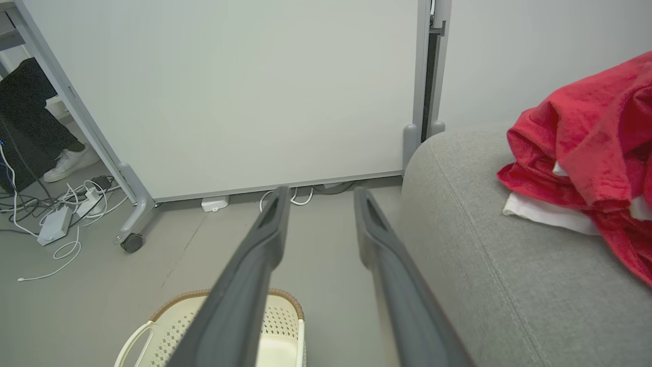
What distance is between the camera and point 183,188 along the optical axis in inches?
35.50

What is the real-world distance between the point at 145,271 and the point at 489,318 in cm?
88.8

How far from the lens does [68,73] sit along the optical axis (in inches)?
26.13

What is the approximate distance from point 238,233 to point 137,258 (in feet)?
1.119

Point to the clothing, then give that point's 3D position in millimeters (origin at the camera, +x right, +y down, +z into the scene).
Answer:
[586, 133], at (238, -43, 213)

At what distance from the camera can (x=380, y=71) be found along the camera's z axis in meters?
0.659

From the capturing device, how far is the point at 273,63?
0.651m

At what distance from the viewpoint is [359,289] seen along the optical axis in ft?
1.990

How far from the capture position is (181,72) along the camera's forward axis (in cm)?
66.4

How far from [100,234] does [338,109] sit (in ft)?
3.347

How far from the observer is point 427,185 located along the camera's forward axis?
1.316ft

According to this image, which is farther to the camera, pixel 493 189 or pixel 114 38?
pixel 114 38

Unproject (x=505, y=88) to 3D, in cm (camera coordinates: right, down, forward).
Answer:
(50.6, -25.6, 67.8)

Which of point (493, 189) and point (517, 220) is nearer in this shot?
point (517, 220)

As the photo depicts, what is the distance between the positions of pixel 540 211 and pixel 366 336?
1.380ft

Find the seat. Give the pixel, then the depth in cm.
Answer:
(483,245), 26.5 cm

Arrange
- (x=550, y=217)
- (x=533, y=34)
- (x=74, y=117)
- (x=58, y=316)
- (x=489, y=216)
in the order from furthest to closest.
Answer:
1. (x=74, y=117)
2. (x=58, y=316)
3. (x=533, y=34)
4. (x=489, y=216)
5. (x=550, y=217)

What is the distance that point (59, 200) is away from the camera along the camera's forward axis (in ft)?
3.700

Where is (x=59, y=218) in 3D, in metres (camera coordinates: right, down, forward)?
(-1.131, 0.162, 1.010)
